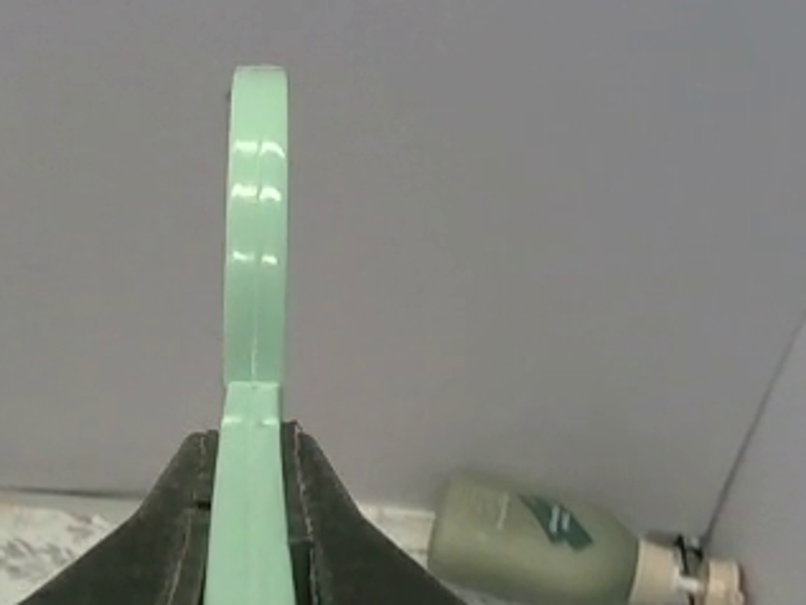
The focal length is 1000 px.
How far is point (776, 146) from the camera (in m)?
0.531
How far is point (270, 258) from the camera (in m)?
0.151
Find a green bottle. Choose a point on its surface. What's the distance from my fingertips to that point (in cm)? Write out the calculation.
Where the fingertips would meet: at (253, 455), depth ≈ 14.9 cm
Green bottle: at (542, 550), depth ≈ 69.1 cm
Forward = object depth - fingertip depth = 69.1 - 14.9 = 54.2 cm
Right of the fingertips ≈ 19.5 cm
Down from the fingertips ≈ 13.6 cm
Straight-line distance = √(forward² + right² + down²) = √(54.2² + 19.5² + 13.6²) = 59.2 cm
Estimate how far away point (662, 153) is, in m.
0.546
